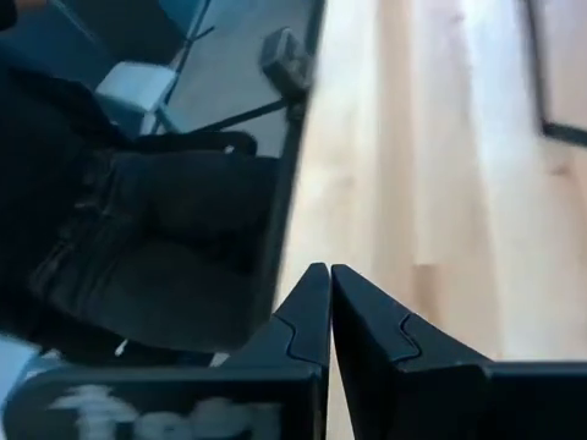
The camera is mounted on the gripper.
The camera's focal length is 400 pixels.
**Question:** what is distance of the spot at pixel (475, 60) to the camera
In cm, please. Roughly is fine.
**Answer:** Roughly 29 cm from the viewpoint.

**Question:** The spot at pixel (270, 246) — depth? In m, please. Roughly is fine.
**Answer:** Close to 0.31 m.

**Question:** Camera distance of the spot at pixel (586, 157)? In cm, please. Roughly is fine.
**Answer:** Close to 22 cm.

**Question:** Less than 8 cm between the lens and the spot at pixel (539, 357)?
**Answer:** no

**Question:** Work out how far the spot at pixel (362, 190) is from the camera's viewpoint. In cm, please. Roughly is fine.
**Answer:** Roughly 29 cm from the viewpoint.

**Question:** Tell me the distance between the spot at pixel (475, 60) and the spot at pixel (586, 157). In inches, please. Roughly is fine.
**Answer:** Around 5 in, point to point.

